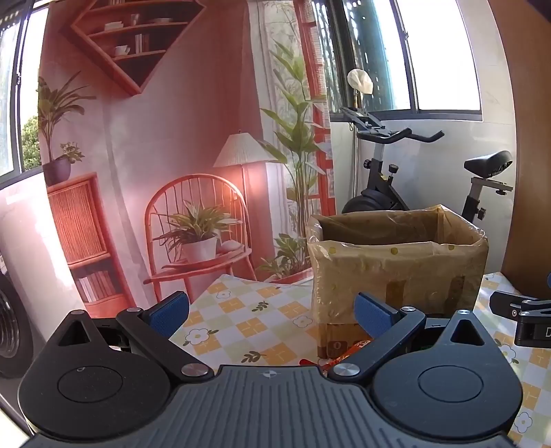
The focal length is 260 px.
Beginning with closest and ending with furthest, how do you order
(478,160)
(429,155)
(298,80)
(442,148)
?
(478,160), (298,80), (442,148), (429,155)

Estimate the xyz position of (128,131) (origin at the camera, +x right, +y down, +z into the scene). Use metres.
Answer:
(-0.479, -0.342, 0.732)

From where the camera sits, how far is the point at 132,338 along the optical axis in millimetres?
73

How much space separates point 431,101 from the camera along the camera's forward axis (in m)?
1.209

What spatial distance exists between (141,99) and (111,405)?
0.935 meters

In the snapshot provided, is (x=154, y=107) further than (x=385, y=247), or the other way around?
(x=154, y=107)

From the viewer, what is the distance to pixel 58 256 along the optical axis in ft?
2.261

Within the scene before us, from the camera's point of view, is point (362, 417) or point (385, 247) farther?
point (385, 247)

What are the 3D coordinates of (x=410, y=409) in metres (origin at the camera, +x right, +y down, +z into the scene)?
(0.031, 0.040, 0.041)

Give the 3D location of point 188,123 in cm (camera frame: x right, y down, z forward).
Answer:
(-28.8, -38.9, 83.1)

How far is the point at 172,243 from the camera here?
0.913m

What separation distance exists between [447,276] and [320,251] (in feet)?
0.685

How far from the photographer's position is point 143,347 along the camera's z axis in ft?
0.222

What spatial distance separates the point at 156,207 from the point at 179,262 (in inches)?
9.08

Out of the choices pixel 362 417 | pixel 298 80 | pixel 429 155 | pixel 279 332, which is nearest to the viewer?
pixel 362 417

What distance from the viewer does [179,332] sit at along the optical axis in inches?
21.36

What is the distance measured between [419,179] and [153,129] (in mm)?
1418

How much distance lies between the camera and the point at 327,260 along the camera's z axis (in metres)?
0.358

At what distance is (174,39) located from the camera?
2.304 feet

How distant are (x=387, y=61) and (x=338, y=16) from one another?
59.2 cm

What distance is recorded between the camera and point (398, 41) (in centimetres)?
121.3

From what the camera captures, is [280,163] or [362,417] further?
[280,163]

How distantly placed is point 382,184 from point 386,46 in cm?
107.7
